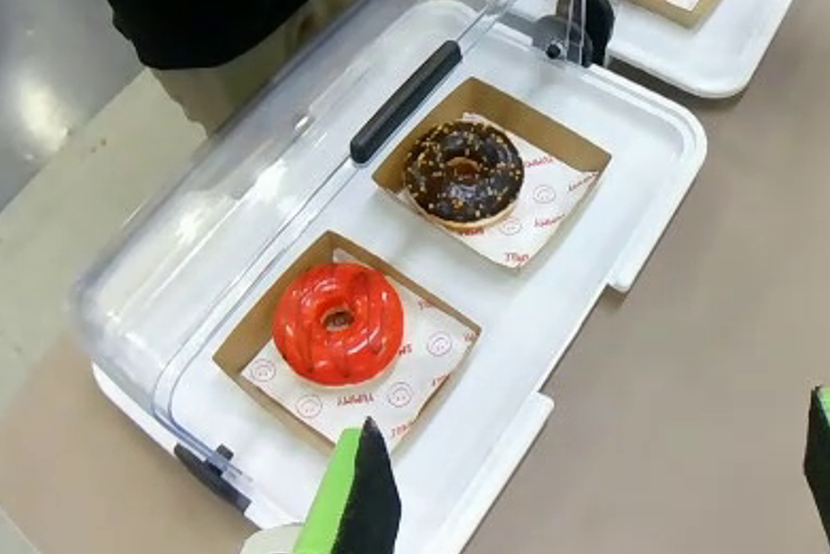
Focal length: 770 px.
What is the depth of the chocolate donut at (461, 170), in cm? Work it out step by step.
True span ≈ 9.2 cm
Edges: (404, 175), (523, 175)
Span in pixels = 523 − 404 = 119 px
Distance from the camera = focal length × true span ÷ span in pixels = 770 × 9.2 ÷ 119 = 59.5 cm
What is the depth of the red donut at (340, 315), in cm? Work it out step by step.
True span ≈ 8.9 cm
Edges: (274, 324), (402, 324)
Span in pixels = 402 − 274 = 128 px
Distance from the camera = focal length × true span ÷ span in pixels = 770 × 8.9 ÷ 128 = 53.5 cm
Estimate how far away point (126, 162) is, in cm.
151.7
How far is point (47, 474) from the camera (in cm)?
46.3
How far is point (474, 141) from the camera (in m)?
0.61
